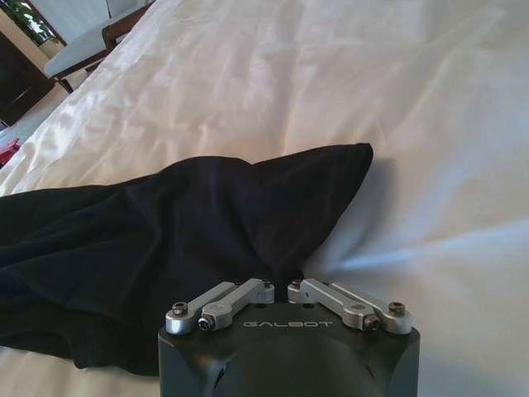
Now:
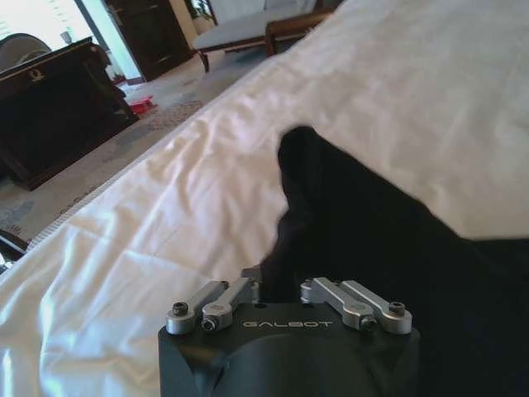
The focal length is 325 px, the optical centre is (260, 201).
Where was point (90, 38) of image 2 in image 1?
out of view
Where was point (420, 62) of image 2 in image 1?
[206, 28]
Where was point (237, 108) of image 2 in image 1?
[60, 119]
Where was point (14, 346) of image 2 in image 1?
out of view
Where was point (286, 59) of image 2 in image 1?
[110, 59]
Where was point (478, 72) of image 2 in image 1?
[243, 24]
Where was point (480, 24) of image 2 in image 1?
out of view
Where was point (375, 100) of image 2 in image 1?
[169, 72]
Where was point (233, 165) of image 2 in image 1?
[48, 172]
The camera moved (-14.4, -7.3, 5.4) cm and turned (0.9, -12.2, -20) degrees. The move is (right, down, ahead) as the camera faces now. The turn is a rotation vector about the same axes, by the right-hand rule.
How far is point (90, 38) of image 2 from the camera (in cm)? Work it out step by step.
Match in image 1: out of view, so can't triangulate
Estimated depth: about 281.6 cm
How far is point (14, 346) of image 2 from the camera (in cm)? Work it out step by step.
Match in image 1: out of view, so can't triangulate
Estimated depth: about 36.8 cm
